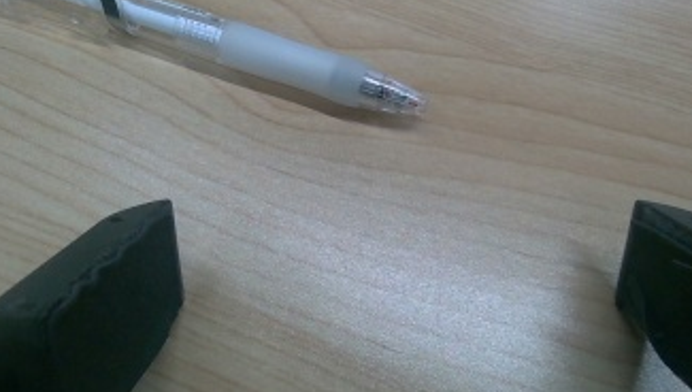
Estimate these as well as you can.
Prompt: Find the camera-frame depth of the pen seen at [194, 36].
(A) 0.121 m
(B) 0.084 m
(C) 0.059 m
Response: A

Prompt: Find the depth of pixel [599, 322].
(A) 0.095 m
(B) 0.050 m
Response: A

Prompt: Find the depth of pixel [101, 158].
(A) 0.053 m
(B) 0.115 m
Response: B

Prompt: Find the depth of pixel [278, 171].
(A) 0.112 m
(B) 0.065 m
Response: A

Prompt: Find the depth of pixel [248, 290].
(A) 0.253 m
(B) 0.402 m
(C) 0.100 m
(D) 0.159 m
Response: C

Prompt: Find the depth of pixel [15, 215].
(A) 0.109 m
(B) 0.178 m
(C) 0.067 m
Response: A

